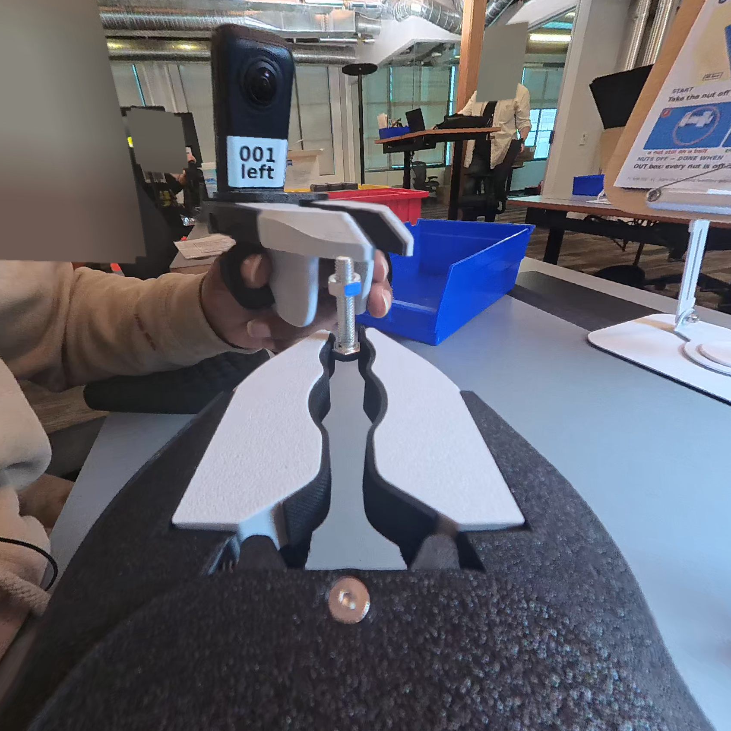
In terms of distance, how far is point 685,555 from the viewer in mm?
207

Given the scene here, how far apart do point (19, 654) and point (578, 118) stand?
596.2 cm

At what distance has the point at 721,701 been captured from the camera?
154 millimetres

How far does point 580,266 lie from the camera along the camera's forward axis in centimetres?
332.6

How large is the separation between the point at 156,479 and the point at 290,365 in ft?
0.153

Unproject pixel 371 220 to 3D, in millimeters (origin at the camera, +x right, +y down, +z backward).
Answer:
(2, -63, -148)

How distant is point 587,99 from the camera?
4.268 meters

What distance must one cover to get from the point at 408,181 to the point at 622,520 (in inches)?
177.41

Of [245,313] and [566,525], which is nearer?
[566,525]

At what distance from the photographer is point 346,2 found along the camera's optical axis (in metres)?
4.365

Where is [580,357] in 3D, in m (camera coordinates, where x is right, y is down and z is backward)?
(0.238, -0.010, -0.400)

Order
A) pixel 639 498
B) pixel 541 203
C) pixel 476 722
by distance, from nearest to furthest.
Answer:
pixel 476 722 < pixel 639 498 < pixel 541 203

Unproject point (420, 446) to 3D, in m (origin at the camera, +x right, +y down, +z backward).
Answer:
(0.012, 0.018, -0.080)

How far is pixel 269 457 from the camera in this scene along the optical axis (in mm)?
76

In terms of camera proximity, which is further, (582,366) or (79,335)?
(582,366)

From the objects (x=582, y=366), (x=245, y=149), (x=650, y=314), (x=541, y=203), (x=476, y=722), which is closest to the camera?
(x=476, y=722)

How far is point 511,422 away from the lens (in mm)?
307

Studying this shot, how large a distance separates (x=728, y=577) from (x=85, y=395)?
483mm

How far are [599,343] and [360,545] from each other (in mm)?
366

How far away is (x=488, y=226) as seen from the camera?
0.594 meters

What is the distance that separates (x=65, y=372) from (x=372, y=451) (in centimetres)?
36.5

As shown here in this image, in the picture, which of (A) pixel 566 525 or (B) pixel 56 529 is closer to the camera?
(A) pixel 566 525

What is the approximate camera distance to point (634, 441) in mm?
285
